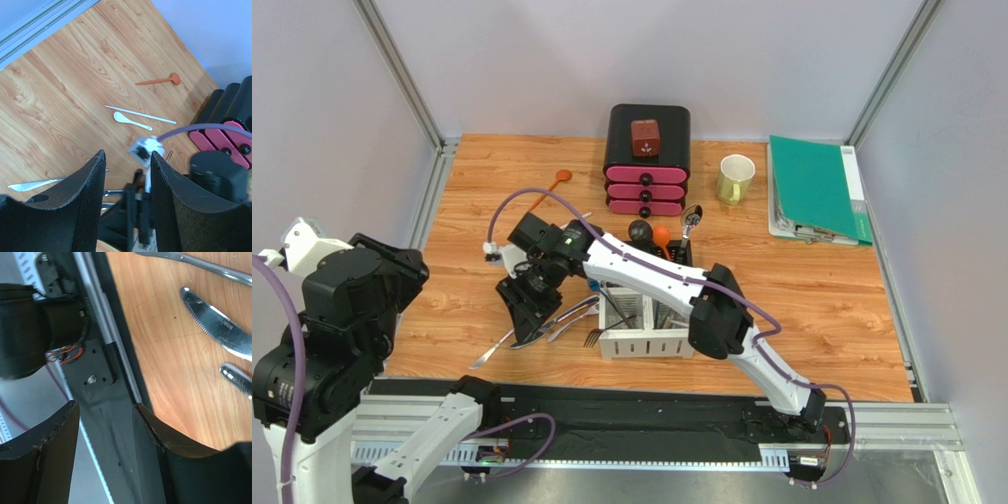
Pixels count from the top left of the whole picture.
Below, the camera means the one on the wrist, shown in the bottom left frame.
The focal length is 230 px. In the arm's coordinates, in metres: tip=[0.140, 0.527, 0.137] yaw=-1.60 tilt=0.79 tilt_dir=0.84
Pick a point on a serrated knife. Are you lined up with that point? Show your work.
Serrated knife: at (246, 344)
Spot straight below the gripper: (178, 355)
Offset right in the image ≈ 0.060 m
Offset up in the image ≈ 0.023 m
Image right, in the arm's axes = (cos(yaw), sin(yaw)) = (cos(-1.60), sin(-1.60)) = (-0.029, -1.000)
Image up, in the arm's axes = (-sin(yaw), cos(yaw)) = (1.000, -0.029)
Move = offset right × image right + offset up × image up = 0.060 × (-0.029, -1.000) + 0.023 × (1.000, -0.029) = (0.021, -0.061) m
Target = tip + move = (0.140, 0.527) + (0.021, -0.061) = (0.161, 0.466) m
Length of the move = √(0.021² + (-0.061)²) = 0.065 m
Lined up (within 0.02 m)? 0.065 ≥ 0.02, so no
